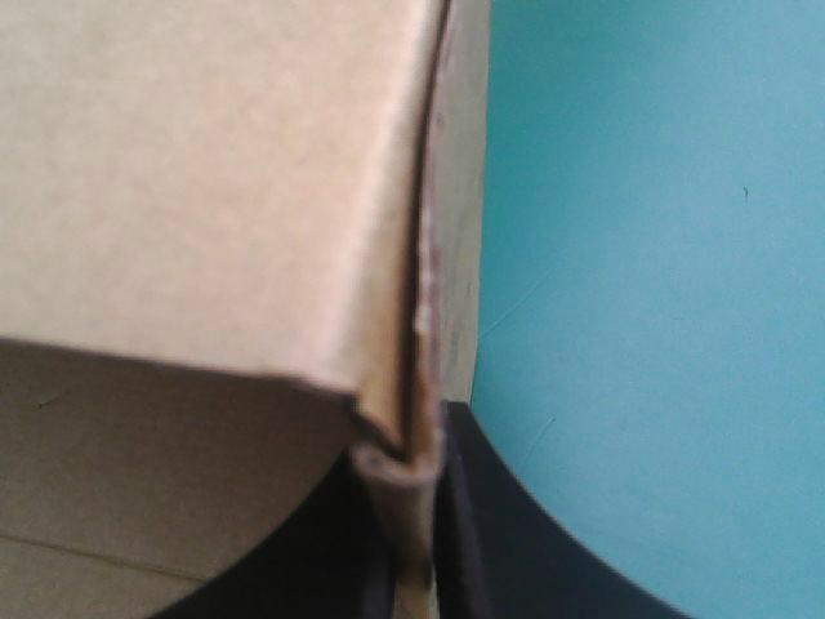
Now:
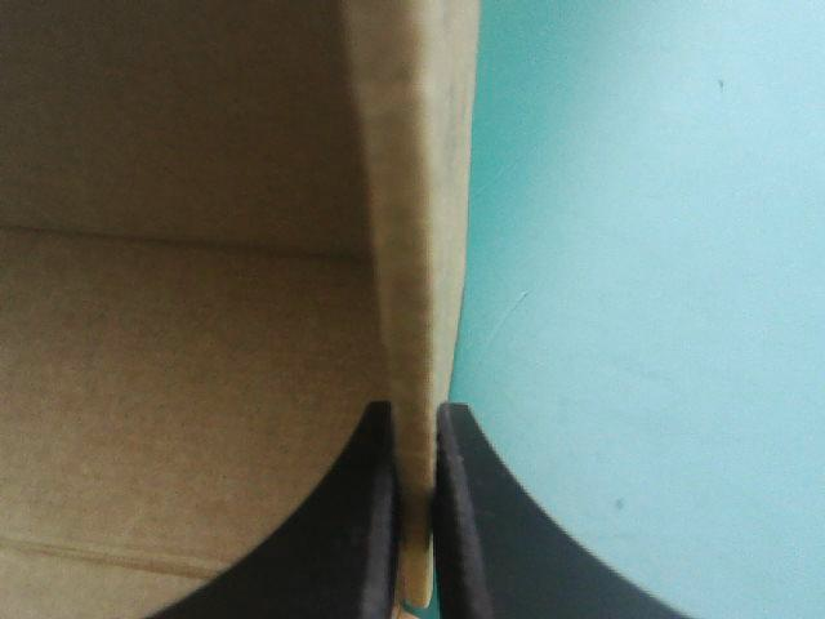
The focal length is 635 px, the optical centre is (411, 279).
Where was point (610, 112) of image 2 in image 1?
[645, 226]
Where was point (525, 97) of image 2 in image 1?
[564, 207]
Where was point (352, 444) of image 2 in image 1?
on the gripper
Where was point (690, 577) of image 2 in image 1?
out of view
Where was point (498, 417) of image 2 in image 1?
hidden
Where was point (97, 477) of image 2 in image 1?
hidden
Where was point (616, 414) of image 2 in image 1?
[640, 544]
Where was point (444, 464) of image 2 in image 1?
on the gripper
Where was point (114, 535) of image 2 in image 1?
out of view
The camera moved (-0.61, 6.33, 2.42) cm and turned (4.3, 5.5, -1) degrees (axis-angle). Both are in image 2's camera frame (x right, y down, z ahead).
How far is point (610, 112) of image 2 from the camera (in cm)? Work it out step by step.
Match in image 1: (645, 226)
Lens distortion: small
Without the rotation = (645, 226) rotated by (-4.3, -5.5, 1) degrees = (578, 278)
Shift in y = 278 - 112 = 166 px
Pixels from centre = 278 - 279 = -1 px
Depth = (focal length · move down - pixels from centre · move ahead) / shift = (635 · 6.33 - (-1) · 2.42) / 166 = (4019.55 - (-2.42)) / 166 = 4021.97 / 166 = 24.2 cm
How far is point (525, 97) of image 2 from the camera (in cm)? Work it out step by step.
Match in image 1: (564, 207)
Lens distortion: small
Without the rotation = (564, 207) rotated by (-4.3, -5.5, 1) degrees = (501, 258)
Shift in y = 258 - 97 = 161 px
Pixels from centre = 258 - 279 = -21 px
Depth = (focal length · move down - pixels from centre · move ahead) / shift = (635 · 6.33 - (-21) · 2.42) / 161 = (4019.55 - (-50.82)) / 161 = 4070.37 / 161 = 25.3 cm
